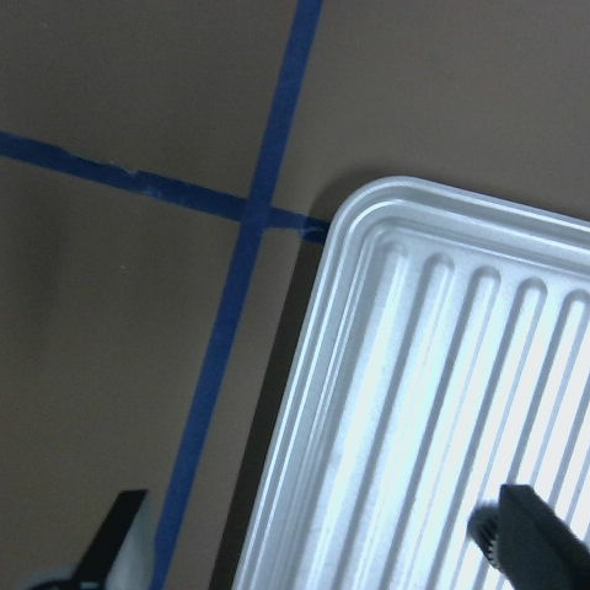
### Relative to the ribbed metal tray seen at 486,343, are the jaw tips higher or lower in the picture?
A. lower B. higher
A

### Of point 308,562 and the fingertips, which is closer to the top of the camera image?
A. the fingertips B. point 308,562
A

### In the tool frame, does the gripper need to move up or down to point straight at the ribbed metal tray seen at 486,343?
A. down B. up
B

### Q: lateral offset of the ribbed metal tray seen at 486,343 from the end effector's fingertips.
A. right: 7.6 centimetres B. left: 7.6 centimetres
A

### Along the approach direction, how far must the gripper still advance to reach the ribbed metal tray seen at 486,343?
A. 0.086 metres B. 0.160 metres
A

